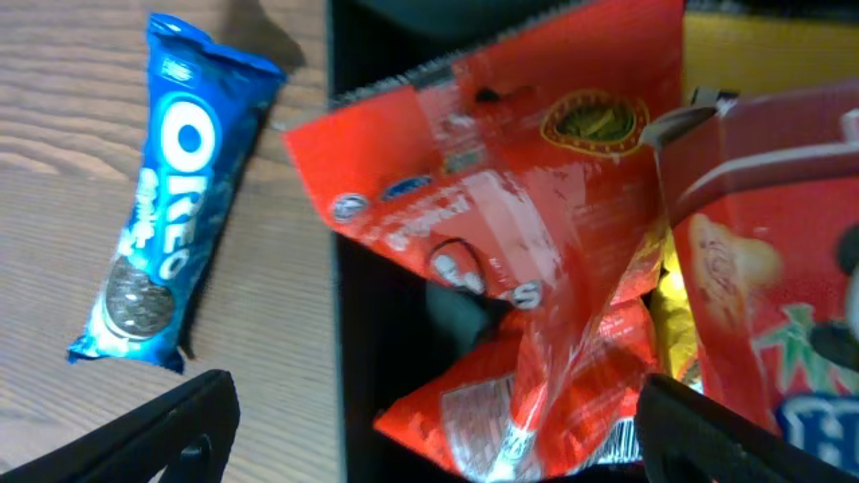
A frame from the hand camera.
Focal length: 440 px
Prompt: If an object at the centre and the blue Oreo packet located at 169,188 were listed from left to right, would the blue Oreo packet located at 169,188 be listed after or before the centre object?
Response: before

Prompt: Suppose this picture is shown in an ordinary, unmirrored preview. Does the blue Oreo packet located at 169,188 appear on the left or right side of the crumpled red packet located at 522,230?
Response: left

